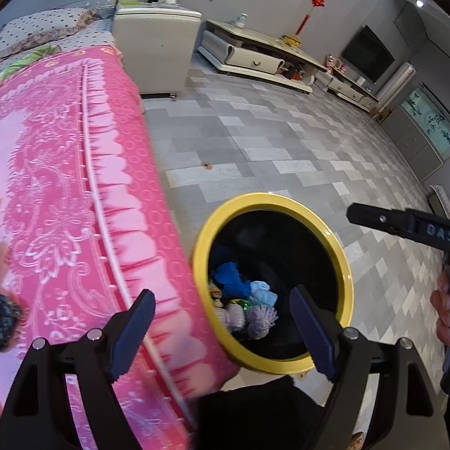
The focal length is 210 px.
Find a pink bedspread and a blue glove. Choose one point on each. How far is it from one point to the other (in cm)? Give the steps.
Pink bedspread: at (48, 172), depth ≈ 18.1 cm
Blue glove: at (229, 277), depth ≈ 48.1 cm
Difference across the image ≈ 27.8 cm
Depth difference = 48.1 - 18.1 = 30.0 cm
Straight-line distance = √(difference across the image² + depth difference²) = √(27.8² + 30.0²) = 40.9 cm
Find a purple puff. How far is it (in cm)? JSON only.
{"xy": [261, 317], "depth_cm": 39.2}
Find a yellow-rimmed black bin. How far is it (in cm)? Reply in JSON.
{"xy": [343, 262], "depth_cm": 33.3}
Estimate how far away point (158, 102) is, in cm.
107.5
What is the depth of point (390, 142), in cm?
294.1
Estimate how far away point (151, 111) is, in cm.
102.2
